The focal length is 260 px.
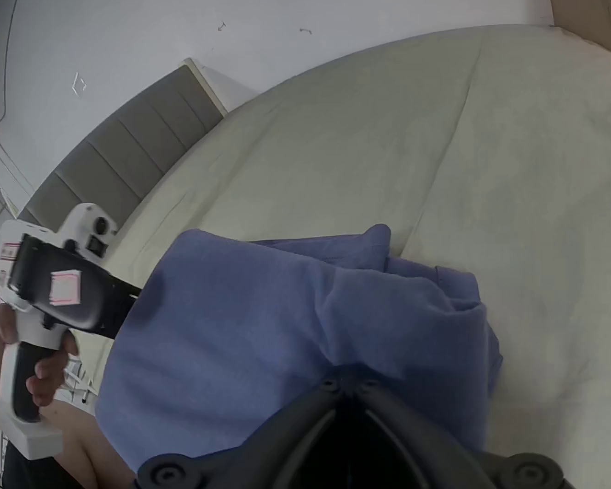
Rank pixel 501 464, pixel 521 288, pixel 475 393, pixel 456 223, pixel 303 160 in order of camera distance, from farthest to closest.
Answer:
1. pixel 303 160
2. pixel 456 223
3. pixel 521 288
4. pixel 475 393
5. pixel 501 464

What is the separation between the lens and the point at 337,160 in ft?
0.849

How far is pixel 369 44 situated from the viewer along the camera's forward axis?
2.644 feet

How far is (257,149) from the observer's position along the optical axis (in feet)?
1.404

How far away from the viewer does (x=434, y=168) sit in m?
0.179

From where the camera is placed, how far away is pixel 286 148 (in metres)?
0.355

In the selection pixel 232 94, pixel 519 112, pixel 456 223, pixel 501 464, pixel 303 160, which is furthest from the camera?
pixel 232 94

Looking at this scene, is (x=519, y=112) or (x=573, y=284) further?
(x=519, y=112)

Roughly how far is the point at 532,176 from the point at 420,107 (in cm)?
17.5

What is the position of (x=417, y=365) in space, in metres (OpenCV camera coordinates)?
(0.042, 0.047, 0.087)

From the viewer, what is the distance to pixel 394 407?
6.7cm

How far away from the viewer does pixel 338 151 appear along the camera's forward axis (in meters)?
0.271

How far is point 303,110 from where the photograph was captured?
1.530 ft

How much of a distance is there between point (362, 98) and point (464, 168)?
267mm

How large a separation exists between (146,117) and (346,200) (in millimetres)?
1114

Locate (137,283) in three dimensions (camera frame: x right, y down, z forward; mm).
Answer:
(-263, 55, 356)

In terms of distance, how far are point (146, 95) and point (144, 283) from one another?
3.289 feet

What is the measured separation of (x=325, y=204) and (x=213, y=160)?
0.450 m

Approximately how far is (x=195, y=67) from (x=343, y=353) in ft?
4.894

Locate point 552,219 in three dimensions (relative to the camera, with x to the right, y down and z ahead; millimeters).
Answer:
(140, -18, 103)

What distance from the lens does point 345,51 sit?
0.862m

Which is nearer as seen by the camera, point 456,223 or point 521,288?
point 521,288

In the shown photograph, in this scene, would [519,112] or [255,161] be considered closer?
[519,112]
